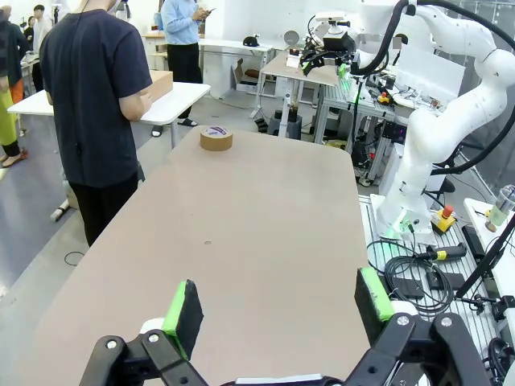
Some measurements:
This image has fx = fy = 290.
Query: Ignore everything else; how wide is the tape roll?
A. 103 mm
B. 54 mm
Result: A
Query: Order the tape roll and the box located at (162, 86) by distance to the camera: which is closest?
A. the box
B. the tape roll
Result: B
